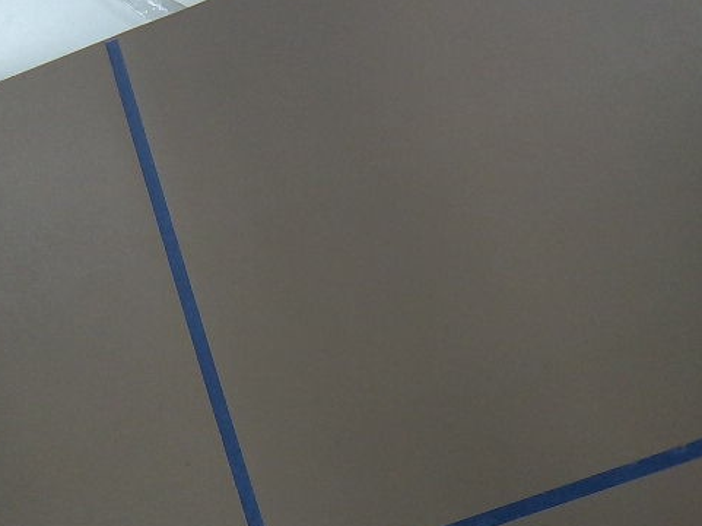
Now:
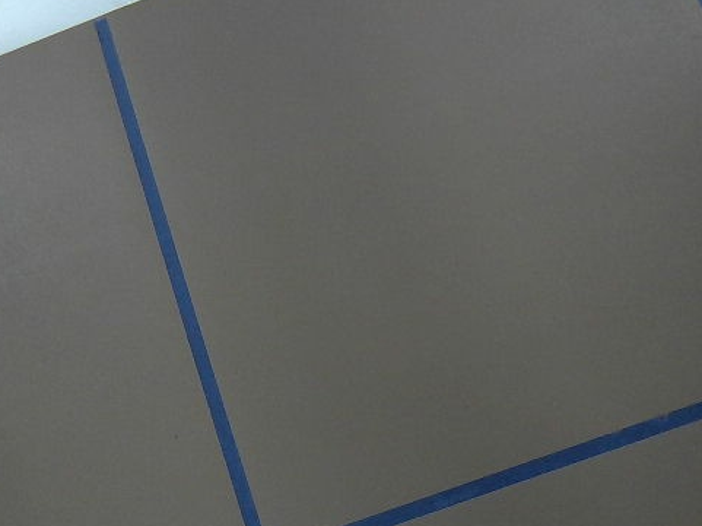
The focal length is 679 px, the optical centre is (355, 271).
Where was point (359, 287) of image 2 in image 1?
[372, 313]
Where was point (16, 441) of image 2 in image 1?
[28, 467]
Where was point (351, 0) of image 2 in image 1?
[364, 22]
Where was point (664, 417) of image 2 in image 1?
[682, 448]
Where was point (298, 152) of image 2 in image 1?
[310, 176]
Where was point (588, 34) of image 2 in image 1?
[606, 57]
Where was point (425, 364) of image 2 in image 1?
[439, 392]
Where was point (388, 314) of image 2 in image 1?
[402, 342]
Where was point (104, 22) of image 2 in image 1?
[115, 44]
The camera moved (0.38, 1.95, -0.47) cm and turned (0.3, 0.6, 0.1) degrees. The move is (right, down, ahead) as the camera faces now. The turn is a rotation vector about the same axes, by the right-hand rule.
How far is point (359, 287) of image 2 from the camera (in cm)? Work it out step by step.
Match in image 1: (372, 313)
Lens distortion: small
Corrected for the turn = (372, 313) rotated by (-0.3, -0.6, -0.1) degrees = (365, 317)
Disparity in y = 317 - 287 = 30 px
Pixels from centre = 317 - 271 = 46 px
Depth = (focal length * move down - pixels from centre * move ahead) / disparity = (679 * 1.95 - 46 * (-0.47)) / 30 = (1324.05 - (-21.62)) / 30 = 1345.67 / 30 = 44.9 cm
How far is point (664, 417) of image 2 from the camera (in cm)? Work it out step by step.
Match in image 1: (682, 448)
Lens distortion: small
Corrected for the turn = (682, 448) rotated by (-0.3, -0.6, -0.1) degrees = (674, 450)
Disparity in y = 450 - 417 = 33 px
Pixels from centre = 450 - 271 = 179 px
Depth = (focal length * move down - pixels from centre * move ahead) / disparity = (679 * 1.95 - 179 * (-0.47)) / 33 = (1324.05 - (-84.13)) / 33 = 1408.18 / 33 = 42.7 cm
